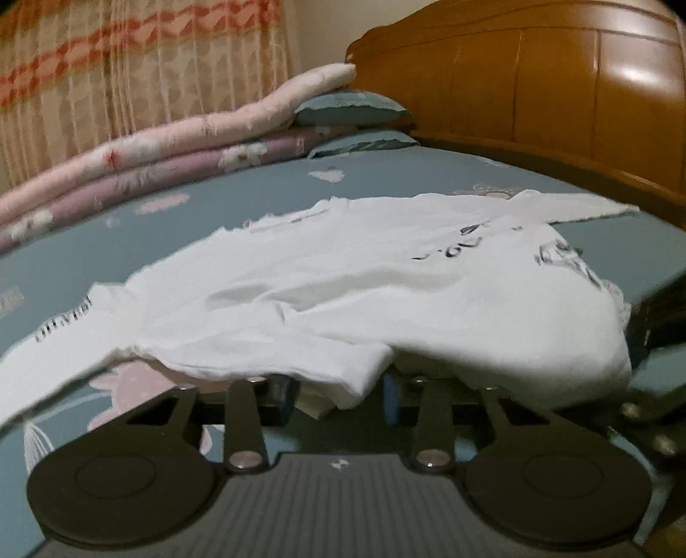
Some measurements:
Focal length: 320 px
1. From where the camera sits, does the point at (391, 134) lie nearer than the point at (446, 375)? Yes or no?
No.
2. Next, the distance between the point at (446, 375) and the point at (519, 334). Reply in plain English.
It comes to 1.3 in.
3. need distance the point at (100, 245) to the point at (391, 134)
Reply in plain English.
40.1 in or so.
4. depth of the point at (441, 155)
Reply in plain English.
Somewhere near 35.7 in.
